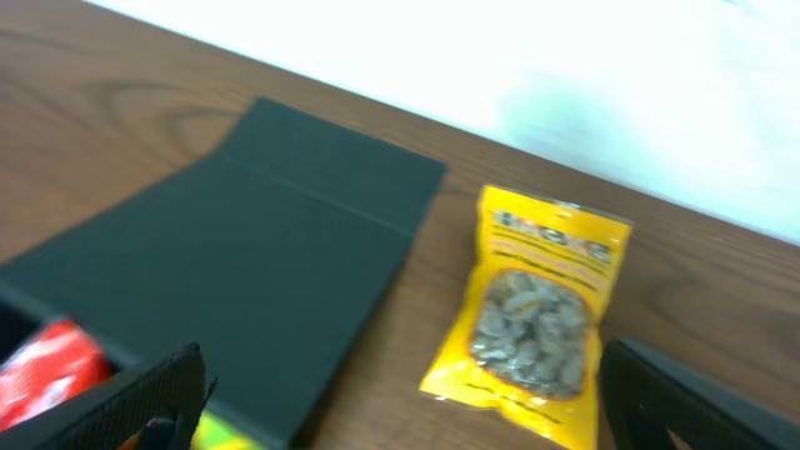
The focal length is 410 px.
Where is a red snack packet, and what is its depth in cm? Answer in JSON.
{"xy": [56, 366], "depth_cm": 20.7}
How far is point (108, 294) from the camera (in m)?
0.23
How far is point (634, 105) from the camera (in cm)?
30.5
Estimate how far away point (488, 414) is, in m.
0.27
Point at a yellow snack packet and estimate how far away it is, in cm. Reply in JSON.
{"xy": [518, 360], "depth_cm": 26.2}
